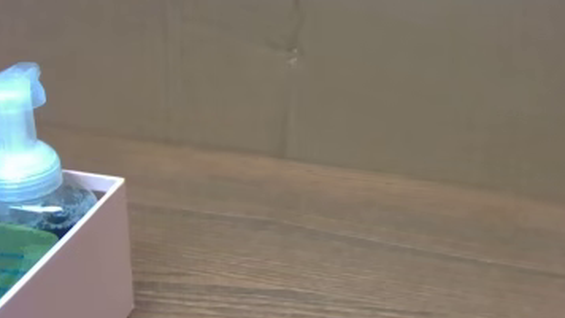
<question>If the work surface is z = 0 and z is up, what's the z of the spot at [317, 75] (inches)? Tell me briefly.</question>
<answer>Its height is 4.2in.</answer>
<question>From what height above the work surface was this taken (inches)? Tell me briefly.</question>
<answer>It's 10.2in up.</answer>
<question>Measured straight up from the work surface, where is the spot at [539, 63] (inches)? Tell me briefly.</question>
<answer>It's 6.1in up.</answer>
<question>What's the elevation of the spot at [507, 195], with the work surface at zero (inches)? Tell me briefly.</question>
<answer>It's 0.0in up.</answer>
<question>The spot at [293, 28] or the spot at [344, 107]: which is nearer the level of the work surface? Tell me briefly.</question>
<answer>The spot at [344, 107] is lower.</answer>
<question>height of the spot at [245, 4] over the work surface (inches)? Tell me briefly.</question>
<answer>It's 6.9in up.</answer>
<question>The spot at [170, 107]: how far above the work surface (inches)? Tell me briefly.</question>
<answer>It's 1.7in up.</answer>
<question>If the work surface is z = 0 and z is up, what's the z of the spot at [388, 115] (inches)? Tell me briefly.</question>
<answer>It's 2.9in up.</answer>
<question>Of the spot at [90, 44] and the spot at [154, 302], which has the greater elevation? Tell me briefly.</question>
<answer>It's the spot at [90, 44].</answer>
